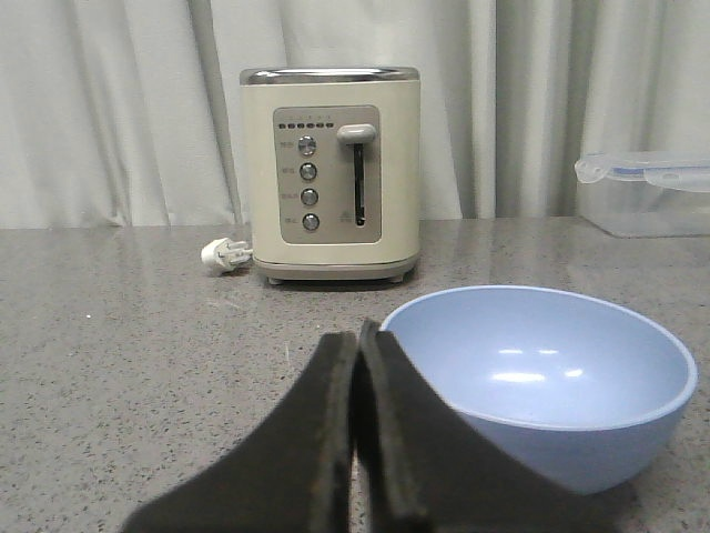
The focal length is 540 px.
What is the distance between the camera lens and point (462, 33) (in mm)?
650

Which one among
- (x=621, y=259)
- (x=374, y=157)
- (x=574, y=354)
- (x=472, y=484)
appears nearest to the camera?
(x=472, y=484)

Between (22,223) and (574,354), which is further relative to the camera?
(22,223)

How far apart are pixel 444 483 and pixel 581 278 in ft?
1.500

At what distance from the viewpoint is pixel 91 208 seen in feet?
2.336

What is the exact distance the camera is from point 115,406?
0.308m

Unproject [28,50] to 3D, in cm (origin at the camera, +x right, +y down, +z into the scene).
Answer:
(-39.0, -22.7, 65.2)

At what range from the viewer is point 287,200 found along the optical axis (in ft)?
1.442

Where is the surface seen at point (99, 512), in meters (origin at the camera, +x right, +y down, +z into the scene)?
(-0.109, 0.114, 0.232)

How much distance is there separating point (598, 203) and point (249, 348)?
441 mm

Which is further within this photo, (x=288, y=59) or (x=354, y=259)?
(x=288, y=59)

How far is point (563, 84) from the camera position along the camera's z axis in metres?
0.662

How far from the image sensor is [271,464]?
2.68 inches

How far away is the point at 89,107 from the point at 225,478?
71.4 centimetres

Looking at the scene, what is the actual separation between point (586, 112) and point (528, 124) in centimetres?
7.1

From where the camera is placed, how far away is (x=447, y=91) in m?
0.668

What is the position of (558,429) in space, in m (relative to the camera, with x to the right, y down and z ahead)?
(0.069, 0.064, 0.187)

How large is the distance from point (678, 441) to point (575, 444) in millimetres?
116

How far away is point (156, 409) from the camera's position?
0.305 metres

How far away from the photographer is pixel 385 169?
431mm

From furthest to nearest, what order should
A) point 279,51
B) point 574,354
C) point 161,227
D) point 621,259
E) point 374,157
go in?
point 161,227 > point 279,51 > point 621,259 > point 374,157 > point 574,354

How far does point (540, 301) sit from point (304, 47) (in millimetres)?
476
